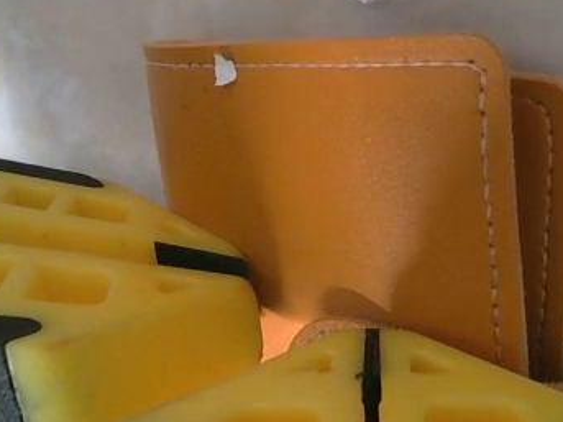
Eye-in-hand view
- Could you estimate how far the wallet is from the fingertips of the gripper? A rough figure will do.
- about 3 cm
